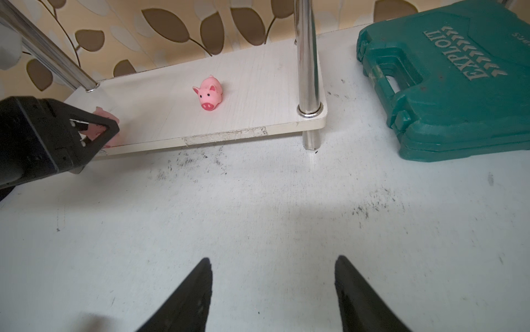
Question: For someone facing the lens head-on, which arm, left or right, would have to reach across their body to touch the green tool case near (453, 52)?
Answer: Right.

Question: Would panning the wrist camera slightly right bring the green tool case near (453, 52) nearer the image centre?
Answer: Yes.

